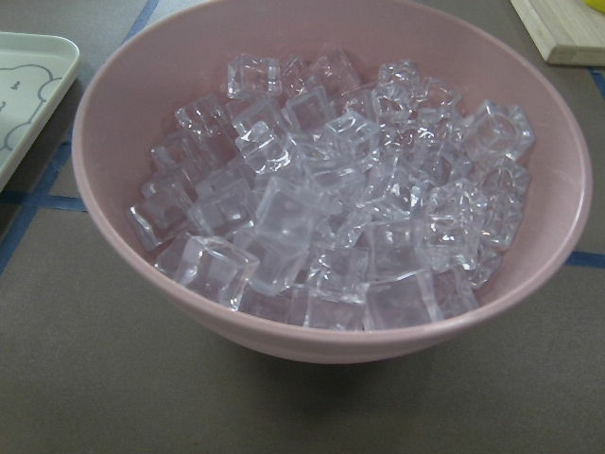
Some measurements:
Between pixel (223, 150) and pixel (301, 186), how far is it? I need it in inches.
approximately 2.1 in
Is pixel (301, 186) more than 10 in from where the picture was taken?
nope
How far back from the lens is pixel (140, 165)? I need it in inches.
approximately 8.0 in
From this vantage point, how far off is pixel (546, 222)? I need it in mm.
approximately 172 mm
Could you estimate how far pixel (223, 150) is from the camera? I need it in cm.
approximately 22.5 cm
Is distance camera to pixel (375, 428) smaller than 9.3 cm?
nope
